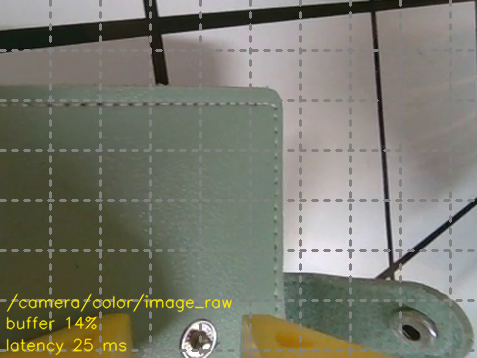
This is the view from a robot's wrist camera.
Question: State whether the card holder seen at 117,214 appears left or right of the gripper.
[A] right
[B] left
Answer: B

